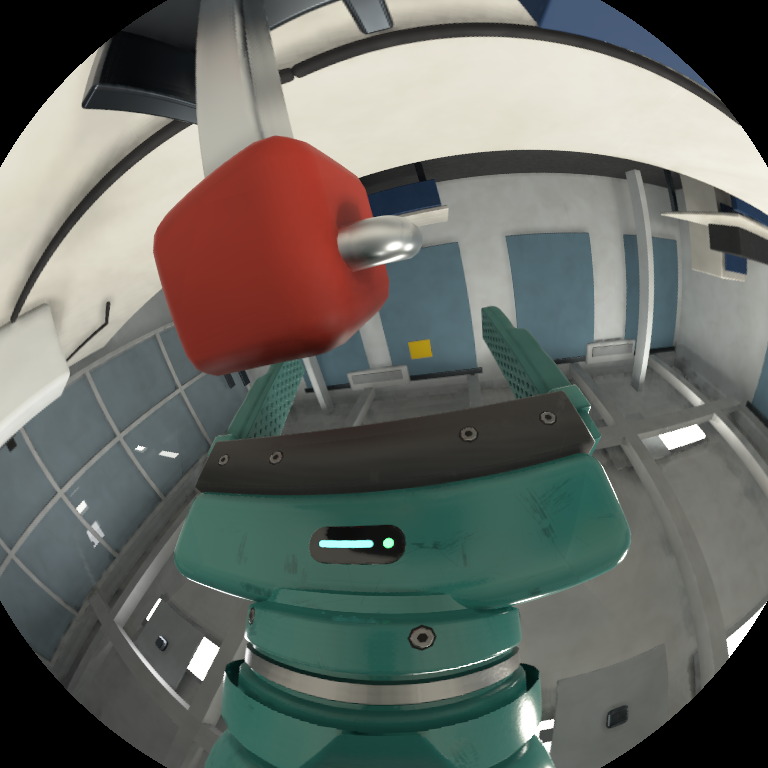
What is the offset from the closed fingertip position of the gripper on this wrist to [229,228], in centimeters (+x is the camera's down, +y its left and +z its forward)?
(-0.3, 3.0, -11.4)

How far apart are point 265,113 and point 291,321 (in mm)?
62

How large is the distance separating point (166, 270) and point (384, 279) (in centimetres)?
5.9

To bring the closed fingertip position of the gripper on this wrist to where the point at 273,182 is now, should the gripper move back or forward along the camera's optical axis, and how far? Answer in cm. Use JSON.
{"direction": "back", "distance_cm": 11.8}

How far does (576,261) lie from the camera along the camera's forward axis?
9.567 ft

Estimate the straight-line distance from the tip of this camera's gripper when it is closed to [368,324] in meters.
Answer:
4.229

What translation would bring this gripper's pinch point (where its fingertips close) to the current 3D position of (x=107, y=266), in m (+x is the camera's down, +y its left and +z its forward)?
(-0.283, 0.727, 0.221)

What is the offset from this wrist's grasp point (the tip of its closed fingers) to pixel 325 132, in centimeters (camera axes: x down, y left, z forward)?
(-42.3, 10.6, 16.4)

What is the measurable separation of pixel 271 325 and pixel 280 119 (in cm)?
6.6

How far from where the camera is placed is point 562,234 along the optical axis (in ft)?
9.182

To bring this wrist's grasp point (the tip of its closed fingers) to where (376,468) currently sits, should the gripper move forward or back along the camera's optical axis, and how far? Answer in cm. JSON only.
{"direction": "back", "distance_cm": 9.3}

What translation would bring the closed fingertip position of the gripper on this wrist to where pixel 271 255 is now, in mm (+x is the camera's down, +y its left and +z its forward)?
(4, 21, -112)

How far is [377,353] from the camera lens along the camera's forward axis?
4.478 metres

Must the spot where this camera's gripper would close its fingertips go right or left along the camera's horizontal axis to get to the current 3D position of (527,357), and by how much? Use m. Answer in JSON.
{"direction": "right", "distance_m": 0.055}

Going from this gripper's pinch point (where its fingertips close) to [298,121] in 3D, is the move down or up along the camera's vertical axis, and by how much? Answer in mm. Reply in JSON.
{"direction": "up", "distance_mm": 386}

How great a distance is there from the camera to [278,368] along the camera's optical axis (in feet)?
0.439

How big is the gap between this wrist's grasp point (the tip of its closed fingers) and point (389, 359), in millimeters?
4349

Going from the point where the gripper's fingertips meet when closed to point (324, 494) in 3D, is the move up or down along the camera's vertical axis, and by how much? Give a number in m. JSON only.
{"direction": "down", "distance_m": 0.051}

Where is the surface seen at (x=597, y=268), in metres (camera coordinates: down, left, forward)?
(-1.785, -3.300, 2.897)

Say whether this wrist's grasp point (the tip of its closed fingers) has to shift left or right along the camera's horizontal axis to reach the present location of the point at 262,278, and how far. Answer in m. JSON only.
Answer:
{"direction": "left", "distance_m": 0.023}
